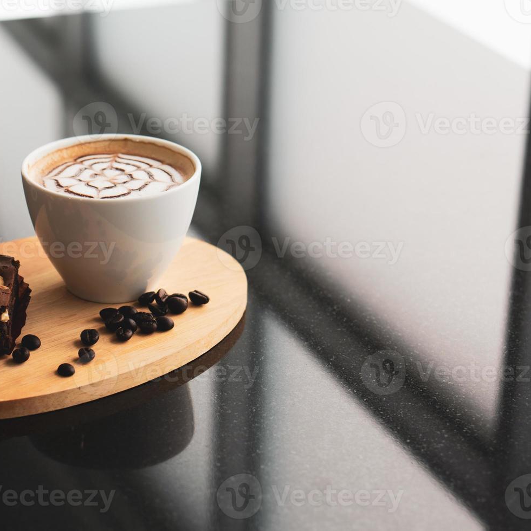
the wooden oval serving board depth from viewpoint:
74.2 cm
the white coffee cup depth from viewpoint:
74.6 cm
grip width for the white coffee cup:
9.2 cm
